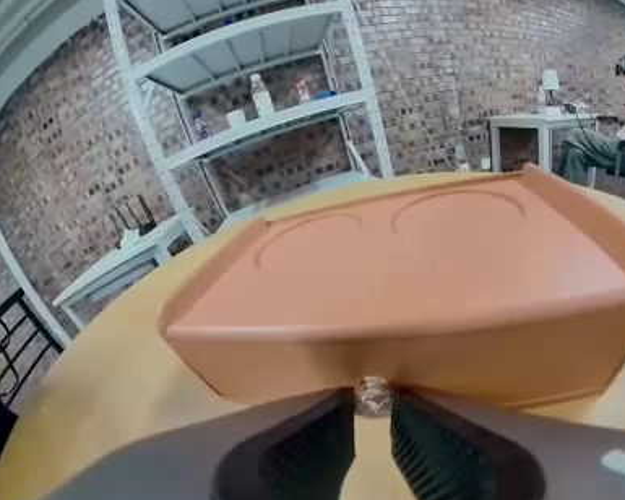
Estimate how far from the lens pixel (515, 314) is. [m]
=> 0.064 m
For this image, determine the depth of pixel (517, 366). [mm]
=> 69 mm
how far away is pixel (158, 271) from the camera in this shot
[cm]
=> 57.6 cm
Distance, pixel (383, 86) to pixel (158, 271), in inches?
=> 67.2 in
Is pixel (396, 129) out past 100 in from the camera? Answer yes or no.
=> No
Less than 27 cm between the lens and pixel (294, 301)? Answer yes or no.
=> Yes
